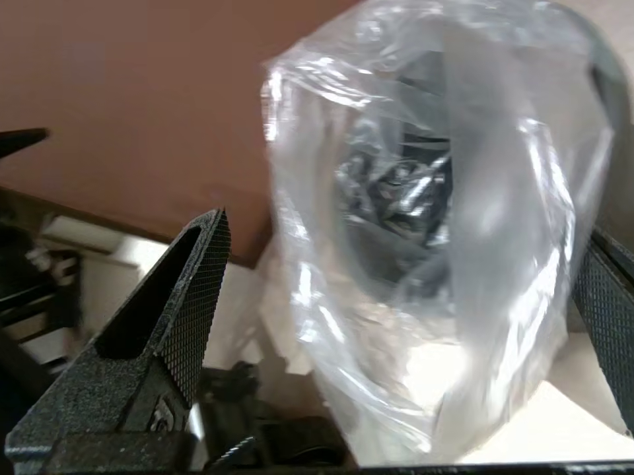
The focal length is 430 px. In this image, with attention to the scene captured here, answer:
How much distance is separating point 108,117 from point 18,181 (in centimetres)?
19.8

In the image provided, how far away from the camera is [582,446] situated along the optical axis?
416 millimetres

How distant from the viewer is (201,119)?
0.88 metres

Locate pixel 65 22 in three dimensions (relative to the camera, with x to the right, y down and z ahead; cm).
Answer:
(-40.3, -34.9, 73.0)

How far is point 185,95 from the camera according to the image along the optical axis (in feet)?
2.79

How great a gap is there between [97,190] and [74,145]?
0.10m

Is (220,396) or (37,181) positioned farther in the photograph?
(37,181)

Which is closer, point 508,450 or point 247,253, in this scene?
point 508,450

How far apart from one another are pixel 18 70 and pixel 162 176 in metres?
0.28

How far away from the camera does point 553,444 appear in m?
0.44

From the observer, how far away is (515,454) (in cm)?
46.8

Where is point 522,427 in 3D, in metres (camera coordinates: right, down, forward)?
(0.237, 0.220, 0.468)

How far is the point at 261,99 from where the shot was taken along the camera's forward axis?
2.965 feet

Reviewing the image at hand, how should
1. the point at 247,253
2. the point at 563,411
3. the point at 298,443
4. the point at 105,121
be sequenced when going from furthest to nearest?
the point at 247,253
the point at 105,121
the point at 298,443
the point at 563,411

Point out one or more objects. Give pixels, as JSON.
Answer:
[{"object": "new bag", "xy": [465, 297]}]

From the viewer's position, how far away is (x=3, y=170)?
31.88 inches

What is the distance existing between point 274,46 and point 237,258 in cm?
49.3

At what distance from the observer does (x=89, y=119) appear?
2.681ft
